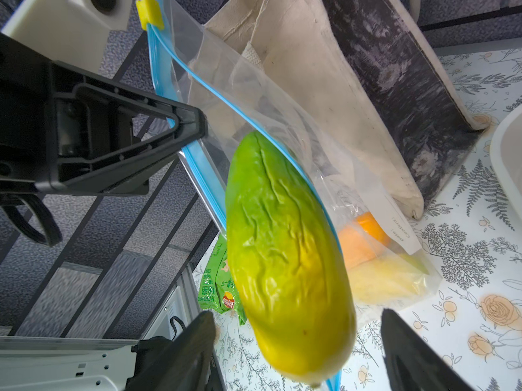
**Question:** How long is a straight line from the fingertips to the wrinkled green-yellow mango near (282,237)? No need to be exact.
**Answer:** 3 cm

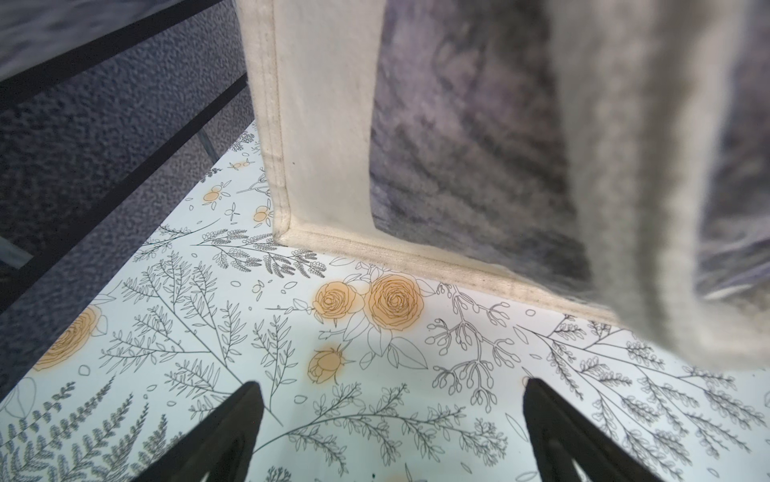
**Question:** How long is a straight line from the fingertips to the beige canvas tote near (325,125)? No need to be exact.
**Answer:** 11 cm

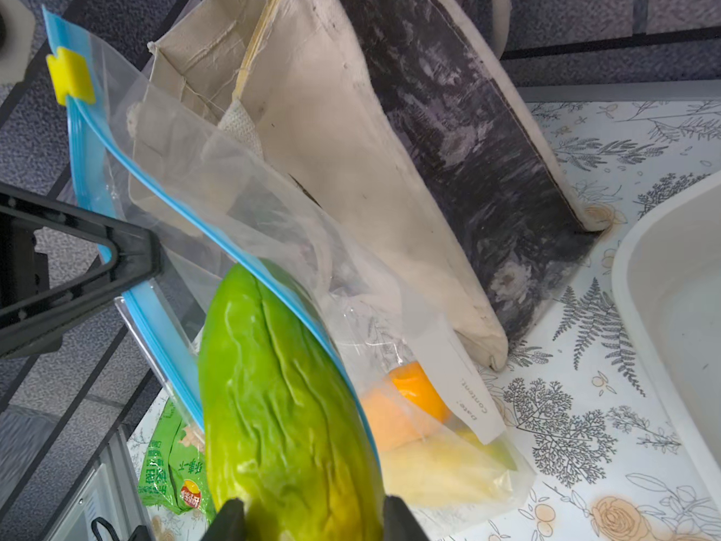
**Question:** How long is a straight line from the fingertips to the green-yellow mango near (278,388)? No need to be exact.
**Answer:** 3 cm

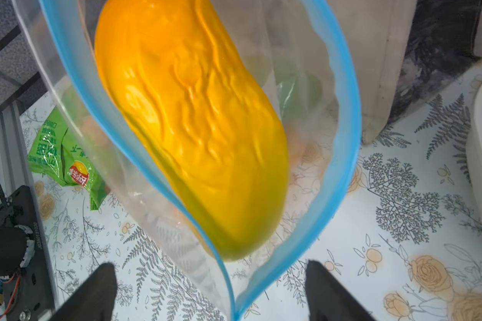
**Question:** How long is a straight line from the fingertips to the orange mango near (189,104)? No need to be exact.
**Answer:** 6 cm

